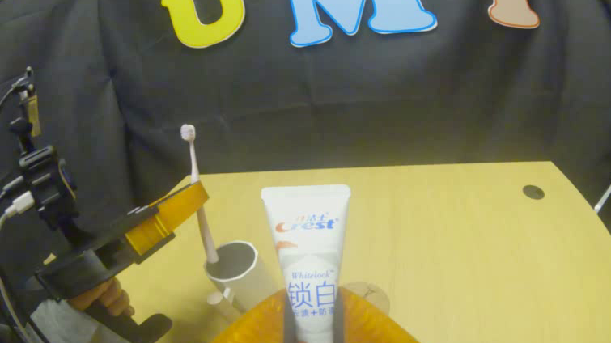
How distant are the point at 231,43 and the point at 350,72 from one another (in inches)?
14.16

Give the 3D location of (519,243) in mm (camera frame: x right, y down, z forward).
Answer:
(356, 128, 307)

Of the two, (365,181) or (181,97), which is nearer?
(365,181)

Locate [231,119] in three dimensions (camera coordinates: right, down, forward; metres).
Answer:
(-0.234, -0.188, 0.784)

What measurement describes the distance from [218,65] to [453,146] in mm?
712

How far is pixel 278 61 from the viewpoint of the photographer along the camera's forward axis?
641mm

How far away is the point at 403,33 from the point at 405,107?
207 mm

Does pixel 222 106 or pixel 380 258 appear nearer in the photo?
pixel 380 258

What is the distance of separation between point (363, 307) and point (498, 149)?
641mm

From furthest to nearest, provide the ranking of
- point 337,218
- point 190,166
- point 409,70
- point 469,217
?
point 190,166 → point 409,70 → point 469,217 → point 337,218

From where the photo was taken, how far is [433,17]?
42.6 centimetres

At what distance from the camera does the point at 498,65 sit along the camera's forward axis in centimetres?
42.2

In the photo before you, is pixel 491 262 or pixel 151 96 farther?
pixel 151 96

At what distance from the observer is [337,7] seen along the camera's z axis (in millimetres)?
511

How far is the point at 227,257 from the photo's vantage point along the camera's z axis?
31.7 centimetres

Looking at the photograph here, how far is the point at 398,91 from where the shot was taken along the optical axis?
1.859ft

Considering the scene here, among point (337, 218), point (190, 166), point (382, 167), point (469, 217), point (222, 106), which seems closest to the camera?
point (337, 218)

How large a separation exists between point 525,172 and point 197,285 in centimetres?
77.2

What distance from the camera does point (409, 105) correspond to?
1.880 ft

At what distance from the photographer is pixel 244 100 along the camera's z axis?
0.736m

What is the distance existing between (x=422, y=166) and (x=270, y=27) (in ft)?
1.905

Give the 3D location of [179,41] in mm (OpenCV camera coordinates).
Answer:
(-413, -489, 681)

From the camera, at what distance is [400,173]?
23.94 inches
